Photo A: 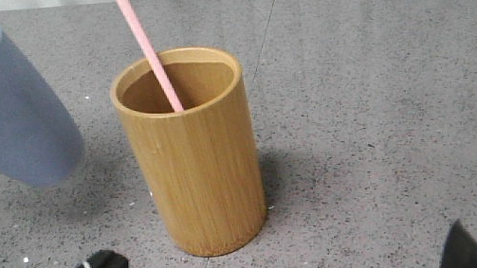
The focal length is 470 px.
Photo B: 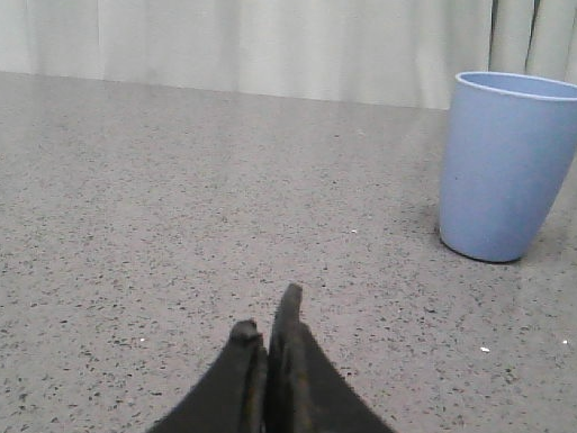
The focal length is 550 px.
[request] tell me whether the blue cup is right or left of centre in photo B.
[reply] Right.
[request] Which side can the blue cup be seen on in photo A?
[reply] Left.
